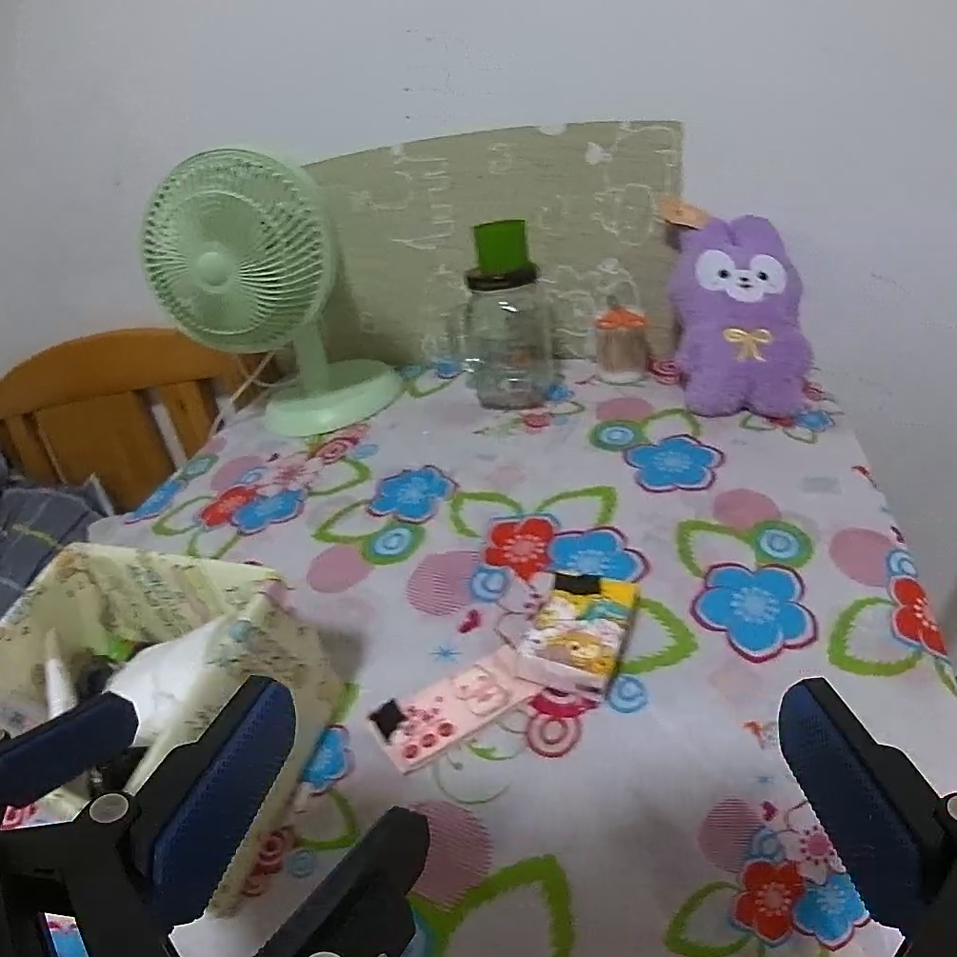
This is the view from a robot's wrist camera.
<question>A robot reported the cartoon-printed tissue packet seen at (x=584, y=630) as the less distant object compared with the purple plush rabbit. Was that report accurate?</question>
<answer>yes</answer>
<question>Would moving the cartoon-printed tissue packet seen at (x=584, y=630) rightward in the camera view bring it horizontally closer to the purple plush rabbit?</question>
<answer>yes</answer>
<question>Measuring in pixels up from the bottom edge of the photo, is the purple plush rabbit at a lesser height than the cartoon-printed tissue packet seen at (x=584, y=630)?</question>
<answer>no</answer>
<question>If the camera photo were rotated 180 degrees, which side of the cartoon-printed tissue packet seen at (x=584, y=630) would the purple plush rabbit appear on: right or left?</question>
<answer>left</answer>
